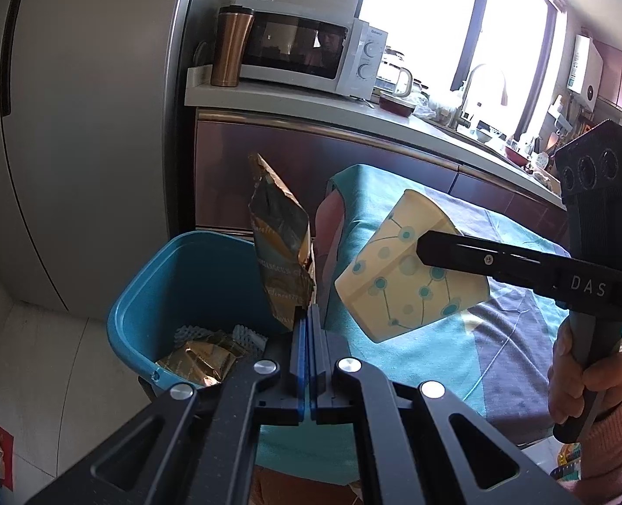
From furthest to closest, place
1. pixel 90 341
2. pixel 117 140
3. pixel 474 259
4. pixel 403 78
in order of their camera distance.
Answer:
pixel 403 78 > pixel 90 341 > pixel 117 140 > pixel 474 259

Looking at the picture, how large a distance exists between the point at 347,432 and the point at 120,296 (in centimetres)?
24.5

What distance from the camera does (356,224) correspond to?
33.4cm

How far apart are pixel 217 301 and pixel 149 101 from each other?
0.390 m

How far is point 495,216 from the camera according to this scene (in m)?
0.495

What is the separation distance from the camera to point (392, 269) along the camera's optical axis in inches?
5.91

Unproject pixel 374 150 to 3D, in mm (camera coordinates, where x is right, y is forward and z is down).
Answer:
(159, 621, -251)

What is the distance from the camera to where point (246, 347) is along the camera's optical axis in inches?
13.89

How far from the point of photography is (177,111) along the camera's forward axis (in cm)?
46.6

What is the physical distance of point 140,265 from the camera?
628 millimetres

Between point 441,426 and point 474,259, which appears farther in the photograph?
point 474,259

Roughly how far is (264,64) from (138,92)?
386mm

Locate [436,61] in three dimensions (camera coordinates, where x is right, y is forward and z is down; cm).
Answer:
(67.6, 103.5, -100.0)

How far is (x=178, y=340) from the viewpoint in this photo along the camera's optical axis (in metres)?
0.357

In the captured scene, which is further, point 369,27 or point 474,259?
point 369,27

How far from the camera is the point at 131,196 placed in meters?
0.496

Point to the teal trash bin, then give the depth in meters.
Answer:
(128, 311), 0.232 meters

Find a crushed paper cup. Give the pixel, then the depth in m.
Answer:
(407,272), 0.147 m

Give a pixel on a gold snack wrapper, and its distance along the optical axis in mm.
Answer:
(283, 241), 124 mm

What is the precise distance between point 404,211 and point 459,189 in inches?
28.79

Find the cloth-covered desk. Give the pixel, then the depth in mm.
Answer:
[477, 354], 212 mm
